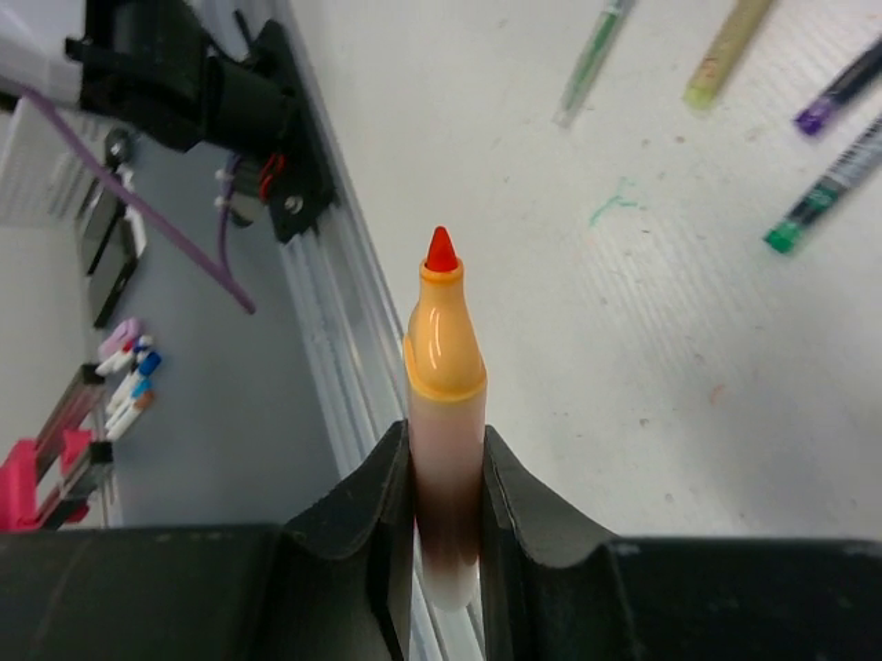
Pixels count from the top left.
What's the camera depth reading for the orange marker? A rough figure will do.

0.09 m

